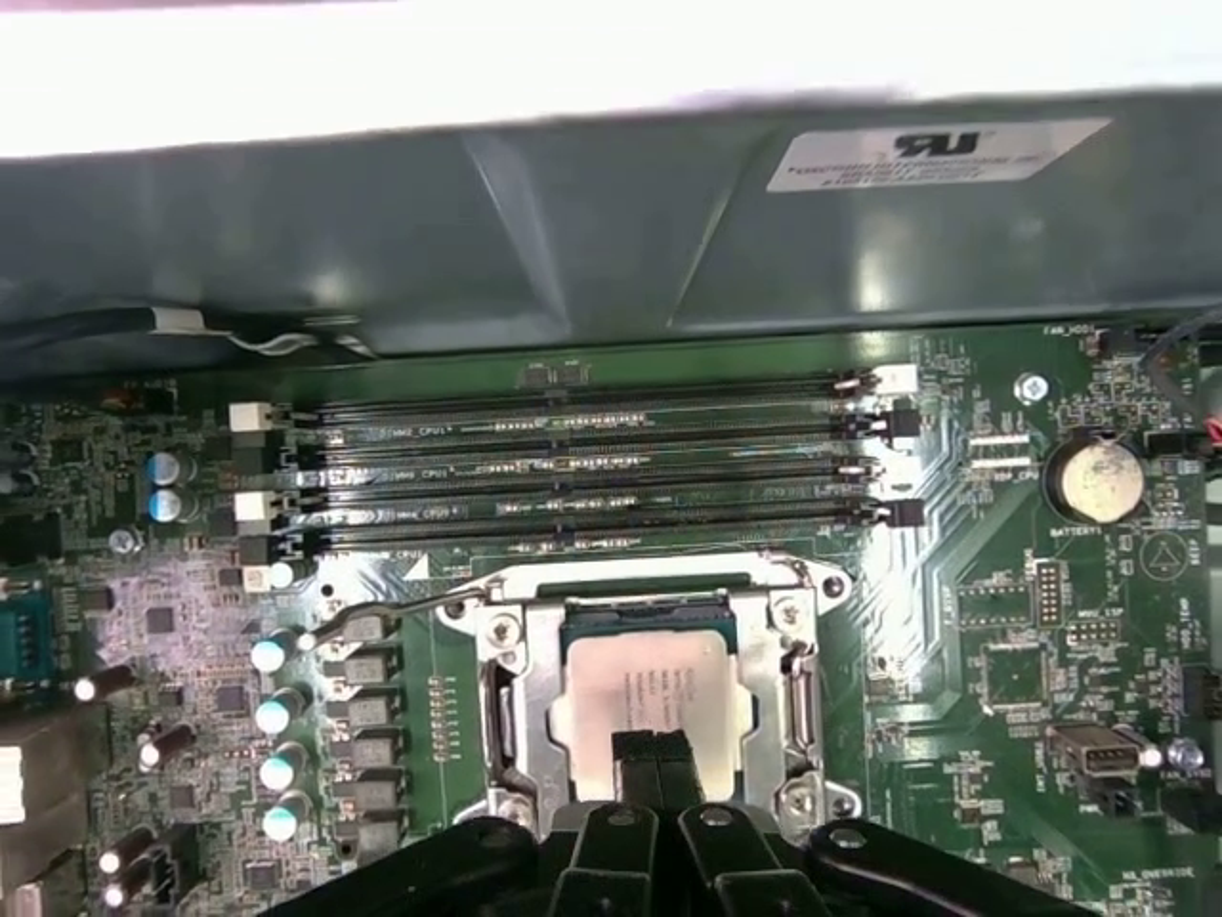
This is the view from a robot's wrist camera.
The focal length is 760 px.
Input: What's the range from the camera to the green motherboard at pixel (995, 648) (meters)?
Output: 0.190m
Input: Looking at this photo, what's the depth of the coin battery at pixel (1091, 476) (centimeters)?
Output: 18.3cm
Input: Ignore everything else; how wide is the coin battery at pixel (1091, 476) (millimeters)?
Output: 24mm
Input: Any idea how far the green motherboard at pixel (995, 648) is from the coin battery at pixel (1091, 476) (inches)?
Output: 1.9in
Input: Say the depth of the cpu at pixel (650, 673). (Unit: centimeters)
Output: 18.1cm
